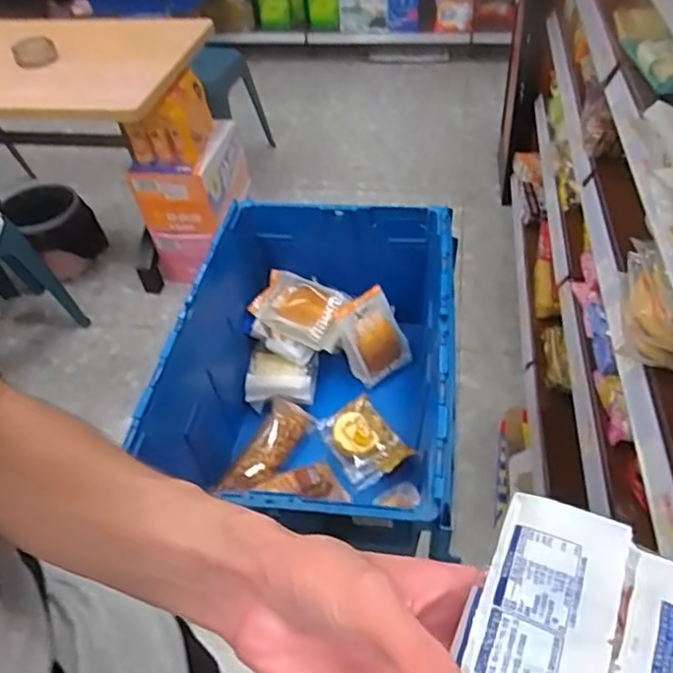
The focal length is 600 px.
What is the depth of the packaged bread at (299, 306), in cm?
111.1
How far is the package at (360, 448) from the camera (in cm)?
101.5
